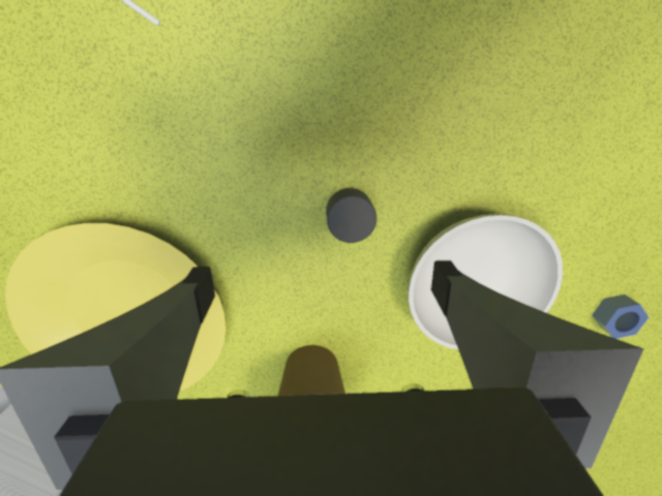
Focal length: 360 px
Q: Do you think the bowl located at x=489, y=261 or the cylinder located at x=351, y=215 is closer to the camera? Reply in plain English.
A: The closer one is the cylinder.
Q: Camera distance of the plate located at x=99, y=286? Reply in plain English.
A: The depth is 0.288 metres.
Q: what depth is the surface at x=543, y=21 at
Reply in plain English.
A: 0.232 metres or so.
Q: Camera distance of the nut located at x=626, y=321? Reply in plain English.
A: I'd say 0.321 metres.
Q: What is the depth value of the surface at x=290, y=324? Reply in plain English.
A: Roughly 0.315 metres from the viewpoint.
